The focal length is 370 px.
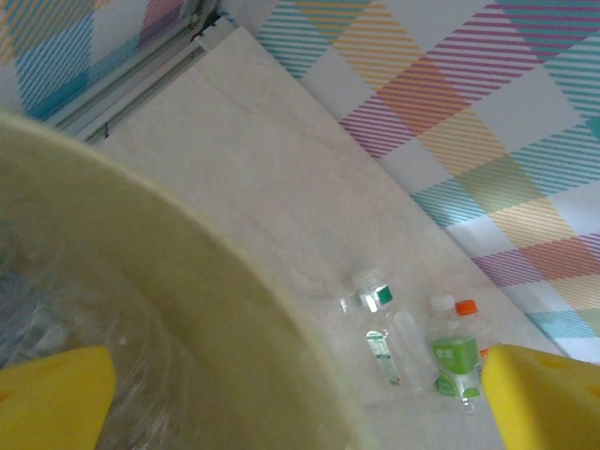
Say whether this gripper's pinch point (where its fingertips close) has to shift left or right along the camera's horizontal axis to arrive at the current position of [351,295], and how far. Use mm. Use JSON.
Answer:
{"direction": "right", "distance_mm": 76}

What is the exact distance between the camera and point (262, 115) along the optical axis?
1.635ft

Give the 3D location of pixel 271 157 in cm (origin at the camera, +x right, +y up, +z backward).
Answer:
(-3.1, 9.2, -48.9)

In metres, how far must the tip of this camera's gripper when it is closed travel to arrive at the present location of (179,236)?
0.052

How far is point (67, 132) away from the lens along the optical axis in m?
0.393

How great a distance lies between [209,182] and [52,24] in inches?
7.95

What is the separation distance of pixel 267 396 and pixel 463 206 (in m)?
0.541

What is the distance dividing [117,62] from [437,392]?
62.0 cm

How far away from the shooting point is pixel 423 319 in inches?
22.02

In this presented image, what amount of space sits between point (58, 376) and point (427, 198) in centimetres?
60.4

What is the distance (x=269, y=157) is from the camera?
1.599 ft

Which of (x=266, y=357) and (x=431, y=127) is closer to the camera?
(x=266, y=357)

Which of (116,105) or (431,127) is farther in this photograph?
(431,127)

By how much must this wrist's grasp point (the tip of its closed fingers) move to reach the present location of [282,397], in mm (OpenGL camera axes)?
(-5, -25, -35)

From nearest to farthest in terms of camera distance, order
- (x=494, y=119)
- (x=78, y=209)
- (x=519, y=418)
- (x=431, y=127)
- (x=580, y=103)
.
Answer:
(x=519, y=418)
(x=78, y=209)
(x=580, y=103)
(x=494, y=119)
(x=431, y=127)

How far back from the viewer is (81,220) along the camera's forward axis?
124 millimetres

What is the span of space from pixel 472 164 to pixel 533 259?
215 mm

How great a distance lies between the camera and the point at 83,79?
40.8 cm

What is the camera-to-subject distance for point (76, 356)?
82mm

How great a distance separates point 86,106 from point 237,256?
404mm

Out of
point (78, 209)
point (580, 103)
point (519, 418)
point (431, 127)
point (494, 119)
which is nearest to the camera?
point (519, 418)

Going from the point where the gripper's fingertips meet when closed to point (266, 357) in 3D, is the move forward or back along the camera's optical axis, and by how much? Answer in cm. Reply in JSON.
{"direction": "forward", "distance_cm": 3.3}

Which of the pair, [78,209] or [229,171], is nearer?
[78,209]

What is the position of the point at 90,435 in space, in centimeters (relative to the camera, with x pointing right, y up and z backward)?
(-4.7, -4.8, -8.4)

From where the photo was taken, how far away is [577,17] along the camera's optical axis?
34.9 cm

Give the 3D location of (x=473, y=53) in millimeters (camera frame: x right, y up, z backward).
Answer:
(204, 196, -414)

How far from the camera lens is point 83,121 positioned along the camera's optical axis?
40.4 centimetres
